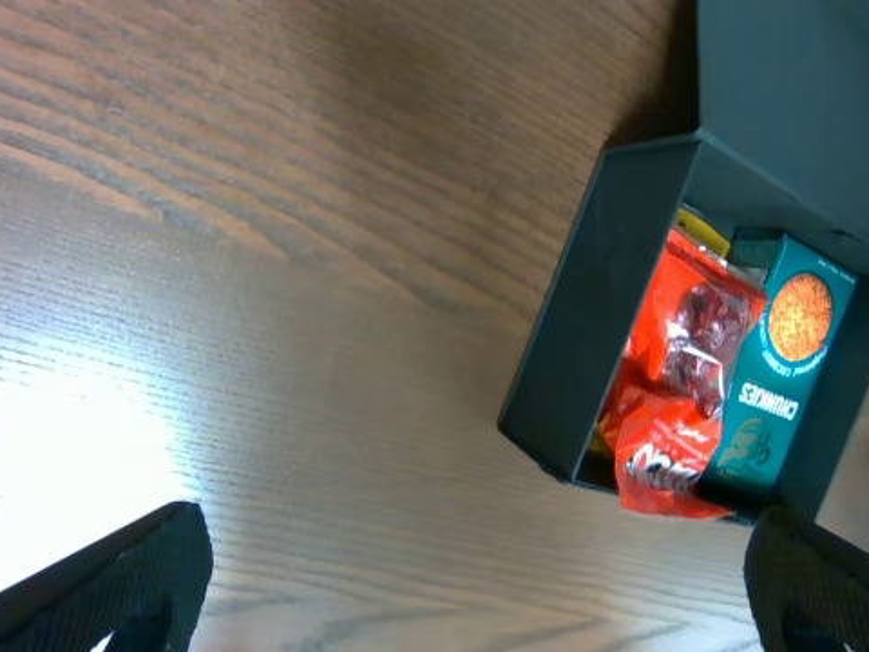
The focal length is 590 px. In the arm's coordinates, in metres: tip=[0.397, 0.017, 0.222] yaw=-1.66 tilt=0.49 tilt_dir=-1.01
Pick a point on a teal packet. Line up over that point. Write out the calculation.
Teal packet: pixel (808, 283)
Where the gripper would land: (296, 322)
Gap right in the image ≈ 0.308 m
Gap up in the image ≈ 0.016 m
Image right, in the arm's axes = (cos(yaw), sin(yaw)) = (cos(-1.66), sin(-1.66)) = (-0.089, -0.996)
Image up, in the arm's axes = (-sin(yaw), cos(yaw)) = (0.996, -0.089)
Move = gap right × image right + gap up × image up = 0.308 × (-0.089, -0.996) + 0.016 × (0.996, -0.089) = (-0.011, -0.308) m
Target = tip + move = (0.397, 0.017) + (-0.011, -0.308) = (0.386, -0.291) m
Length of the move = √((-0.011)² + (-0.308)²) = 0.308 m
Lined up already (within 0.02 m)? 0.308 ≥ 0.02, so no
